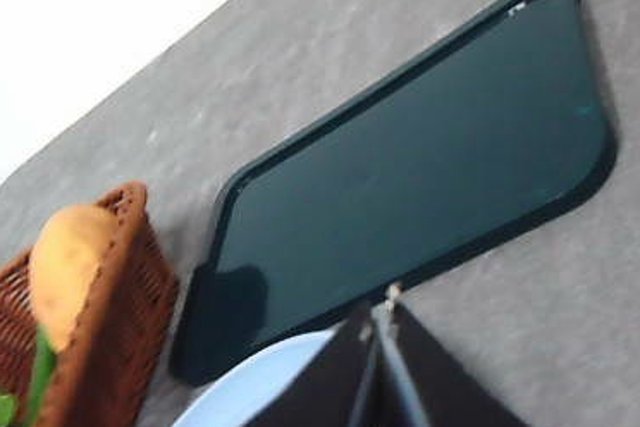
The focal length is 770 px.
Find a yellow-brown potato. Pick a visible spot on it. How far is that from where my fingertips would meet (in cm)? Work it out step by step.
Where the fingertips would meet: pixel (386, 359), depth ≈ 12.3 cm
Yellow-brown potato: pixel (74, 240), depth ≈ 43.7 cm
Ahead = object depth − fingertip depth = 43.7 − 12.3 = 31.4 cm
Right of the fingertips ≈ -17.3 cm
Down from the fingertips ≈ 0.8 cm
Total distance = √(ahead² + right² + down²) = √(31.4² + (-17.3)² + 0.8²) = 35.9 cm
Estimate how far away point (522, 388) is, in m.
0.266
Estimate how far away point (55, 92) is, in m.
0.946
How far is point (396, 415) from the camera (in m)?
0.106
